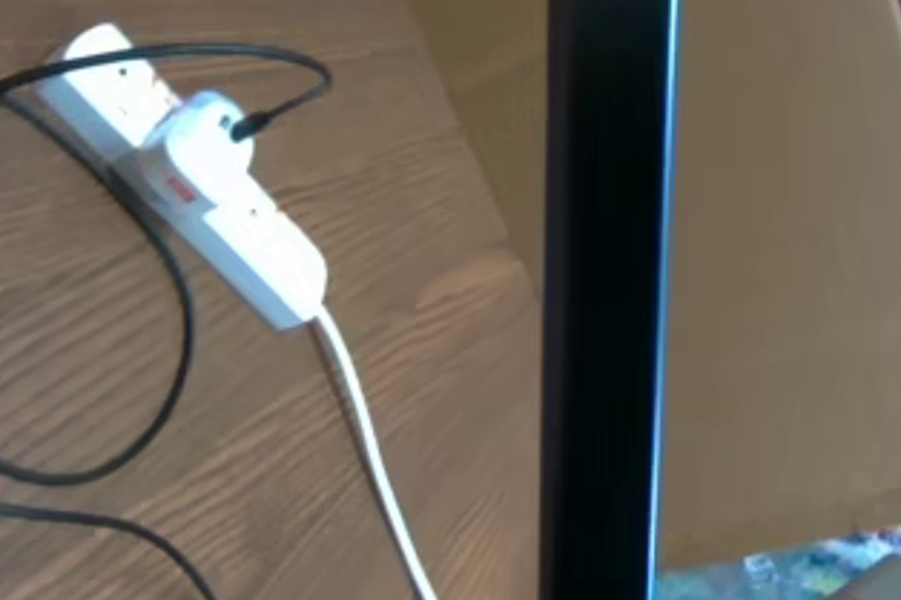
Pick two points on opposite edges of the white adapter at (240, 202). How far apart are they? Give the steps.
Physical size ≈ 18.7 cm
Opposite edges: (98, 66), (326, 285)
Size in the image = √((326 - 98)² + (285 - 66)²) = 316 px
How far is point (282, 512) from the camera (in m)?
0.563
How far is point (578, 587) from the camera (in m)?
0.069
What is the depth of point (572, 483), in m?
0.068
